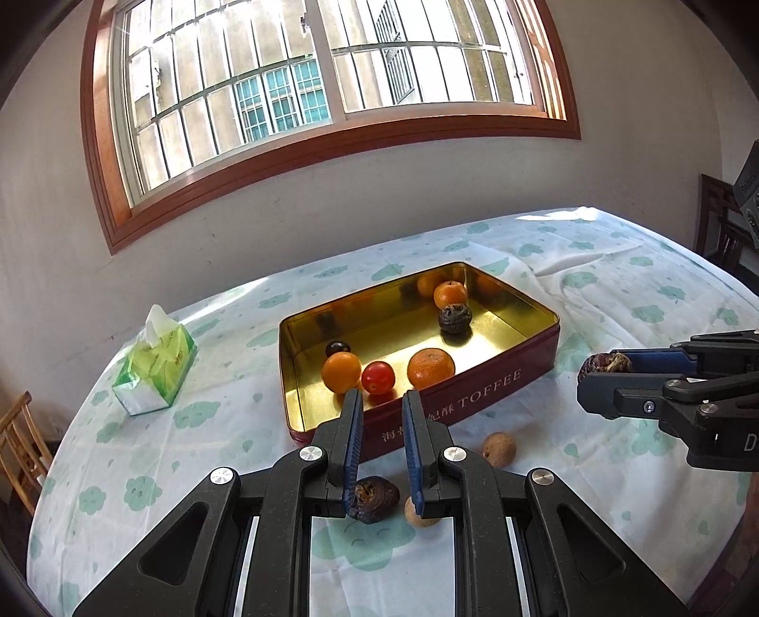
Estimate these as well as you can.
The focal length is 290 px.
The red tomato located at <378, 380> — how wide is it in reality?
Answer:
1.1 inches
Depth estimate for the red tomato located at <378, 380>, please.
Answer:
9.7 inches
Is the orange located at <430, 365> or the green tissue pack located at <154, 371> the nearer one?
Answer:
The orange
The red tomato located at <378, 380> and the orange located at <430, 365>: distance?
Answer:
1.8 inches
